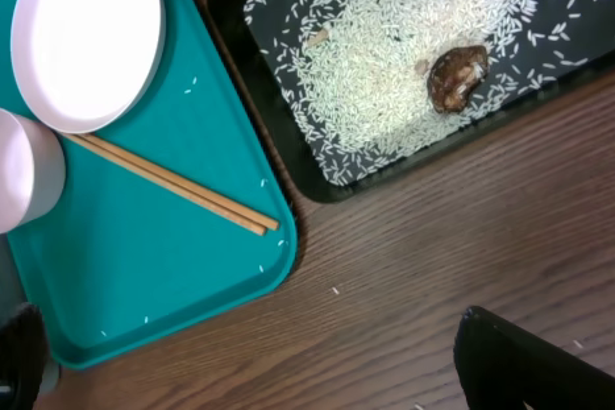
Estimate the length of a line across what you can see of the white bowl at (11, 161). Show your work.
True size ≈ 11.3 cm
Edge pixels: (11, 114), (11, 230)
Apparent size = 230 - 114 = 116 px
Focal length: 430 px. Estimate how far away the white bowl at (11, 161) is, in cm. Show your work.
Depth = focal length × true size / apparent size = 430 × 11.3 / 116 = 41.9 cm
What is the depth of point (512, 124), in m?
0.264
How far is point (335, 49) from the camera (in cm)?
30.8
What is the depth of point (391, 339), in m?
0.299
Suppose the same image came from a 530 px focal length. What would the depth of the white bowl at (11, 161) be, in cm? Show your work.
Depth = focal length × true size / apparent size = 530 × 11.3 / 116 = 51.6 cm
